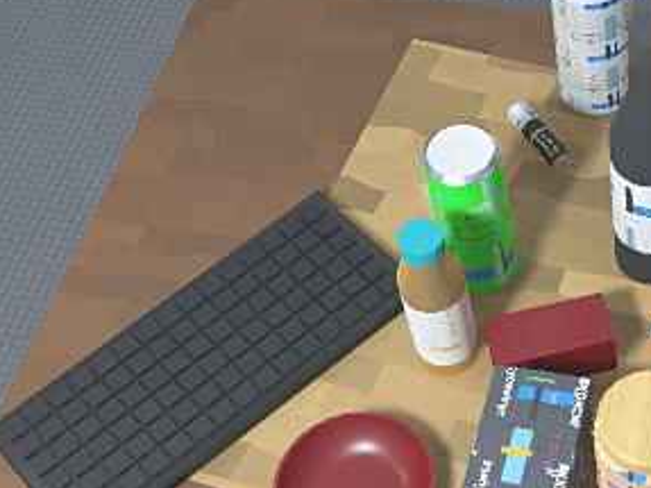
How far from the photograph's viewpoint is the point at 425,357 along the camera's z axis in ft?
3.202

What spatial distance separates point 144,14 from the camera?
2.565 meters

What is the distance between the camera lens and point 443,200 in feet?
3.086

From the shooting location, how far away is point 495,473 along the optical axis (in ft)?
2.774

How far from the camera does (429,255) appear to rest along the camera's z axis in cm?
88.4

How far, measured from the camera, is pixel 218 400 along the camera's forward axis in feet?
3.271

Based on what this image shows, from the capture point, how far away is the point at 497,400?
0.876m

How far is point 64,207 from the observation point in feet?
7.644
